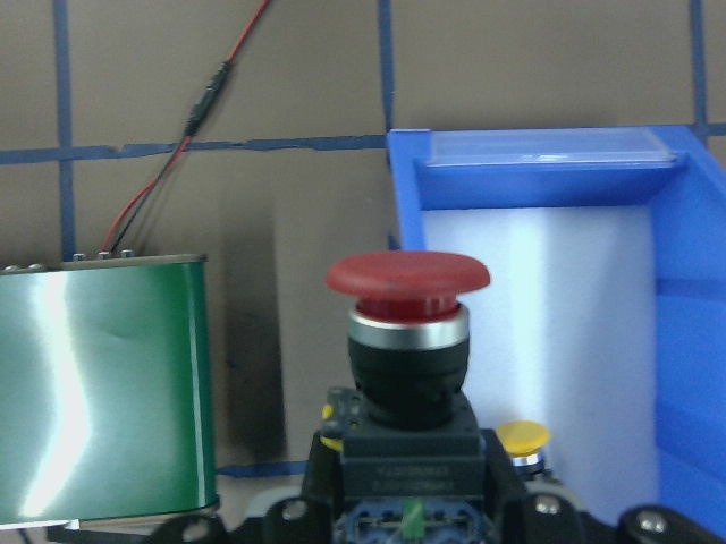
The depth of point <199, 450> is 12.6 inches.
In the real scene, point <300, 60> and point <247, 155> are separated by 3.1 inches, point to point.
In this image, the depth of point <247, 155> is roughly 15.3 inches.
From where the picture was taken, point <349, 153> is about 15.4 inches away.
